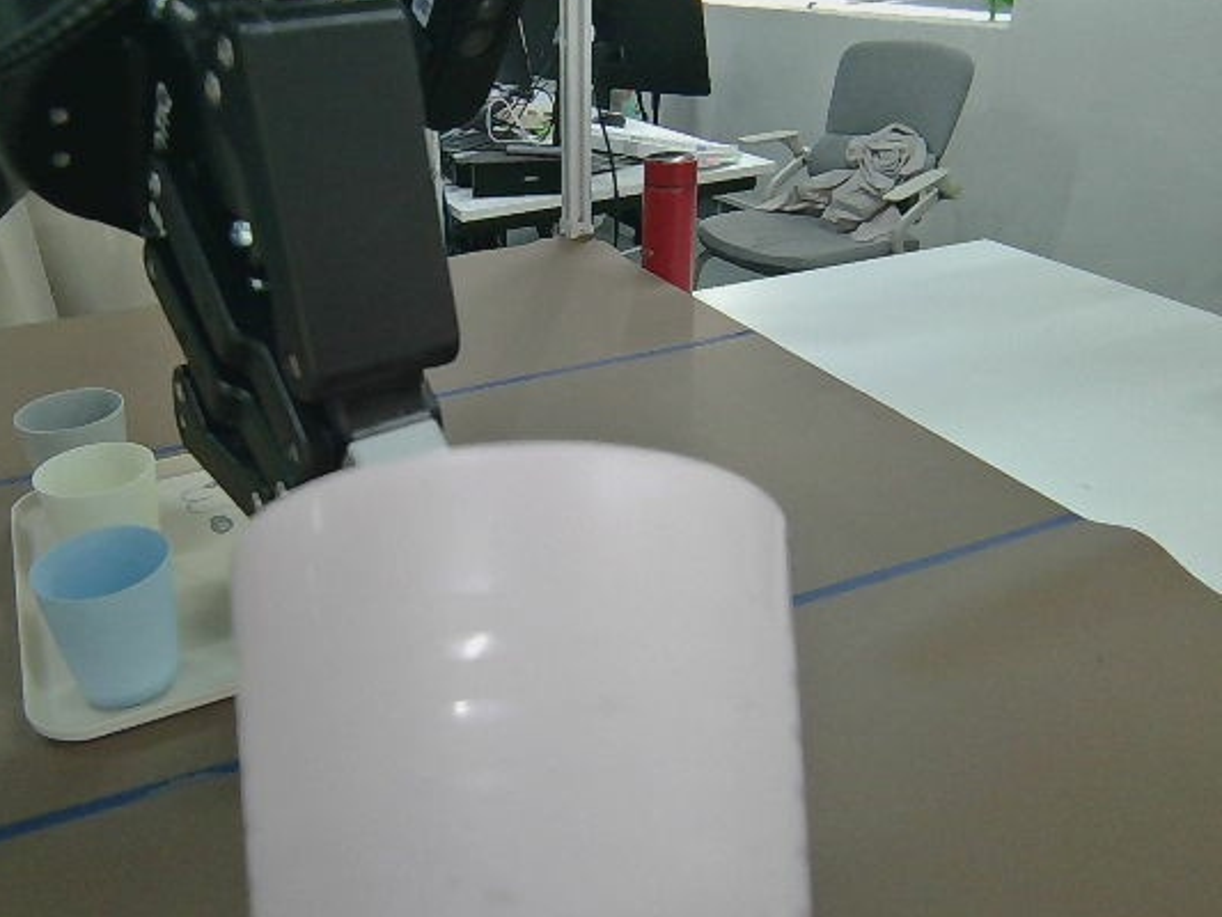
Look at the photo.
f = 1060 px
the pale blue cup near column 118, row 643 major axis length (millimeters): 101
3D distance between the pale blue cup near column 118, row 643 and the white IKEA cup near column 521, row 700 (millimeters): 497
the pale blue cup near column 118, row 643 width, estimated (millimeters): 65
the white IKEA cup near column 521, row 700 camera distance (millimeters): 129
